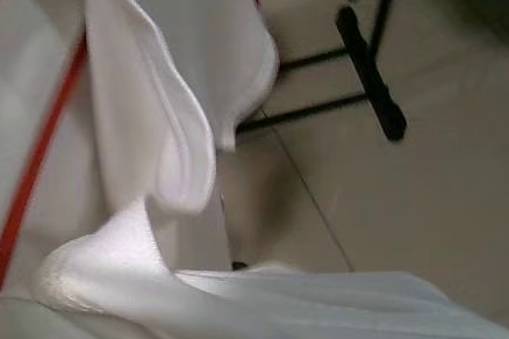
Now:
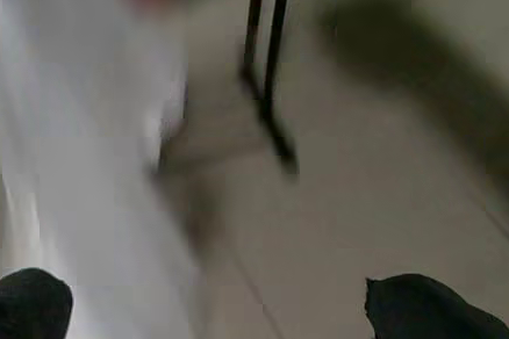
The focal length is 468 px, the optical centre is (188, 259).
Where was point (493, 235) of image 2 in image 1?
out of view
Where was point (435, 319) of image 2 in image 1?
on the gripper
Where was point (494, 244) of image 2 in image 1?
out of view
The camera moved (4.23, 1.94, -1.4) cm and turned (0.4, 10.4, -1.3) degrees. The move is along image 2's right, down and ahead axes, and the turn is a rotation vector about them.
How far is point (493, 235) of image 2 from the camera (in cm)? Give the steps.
Match in image 1: out of view, so can't triangulate
Depth ≈ 96.9 cm
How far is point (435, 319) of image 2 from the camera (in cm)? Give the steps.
Match in image 1: it moves with the camera, so can't triangulate
Depth ≈ 8.0 cm
